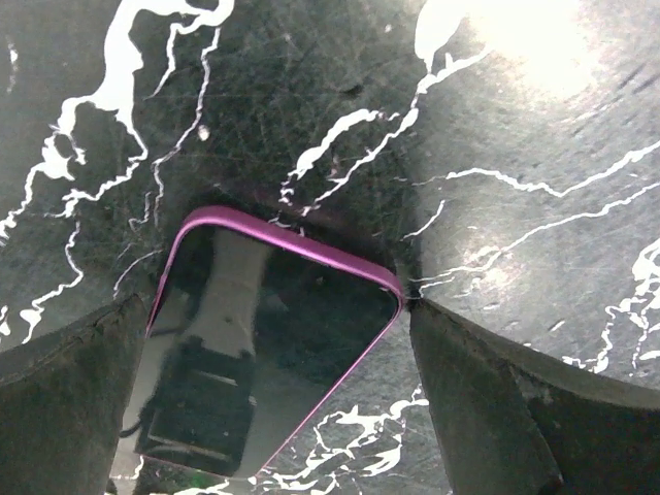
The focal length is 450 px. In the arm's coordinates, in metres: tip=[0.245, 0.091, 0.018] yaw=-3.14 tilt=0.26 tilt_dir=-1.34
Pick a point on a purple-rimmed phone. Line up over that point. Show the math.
Purple-rimmed phone: at (268, 362)
Going straight down, the gripper lands at: (276, 304)
Gap right in the picture ≈ -0.003 m
Gap up in the picture ≈ -0.024 m
Picture right, in the arm's axes = (cos(yaw), sin(yaw)) = (cos(-3.14), sin(-3.14)) = (-1.000, -0.002)
Picture up, in the arm's axes = (-sin(yaw), cos(yaw)) = (0.002, -1.000)
Move = gap right × picture right + gap up × picture up = -0.003 × (-1.000, -0.002) + (-0.024) × (0.002, -1.000) = (0.003, 0.024) m
Goal = tip + move = (0.245, 0.091) + (0.003, 0.024) = (0.248, 0.115) m
Distance to move = √(0.003² + 0.024²) = 0.024 m
Lined up before moving (within 0.02 m)? 0.024 ≥ 0.02, so no
